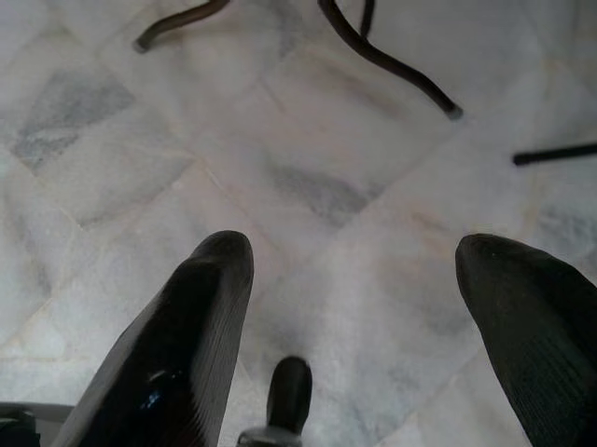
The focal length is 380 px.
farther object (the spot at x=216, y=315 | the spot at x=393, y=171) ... The spot at x=393, y=171.
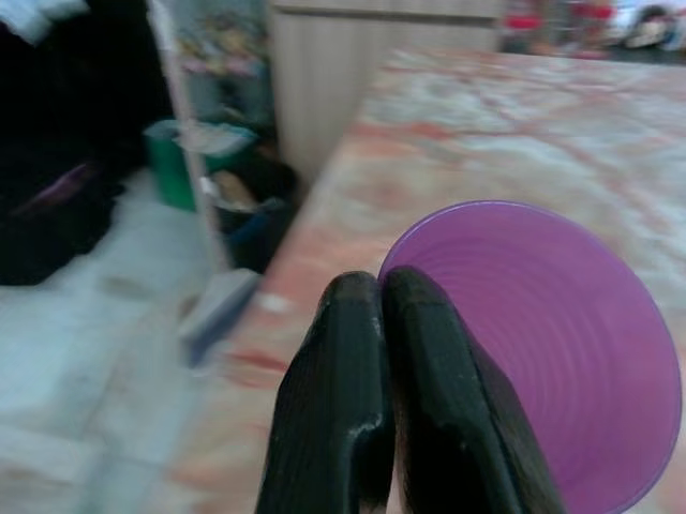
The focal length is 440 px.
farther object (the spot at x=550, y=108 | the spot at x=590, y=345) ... The spot at x=550, y=108.
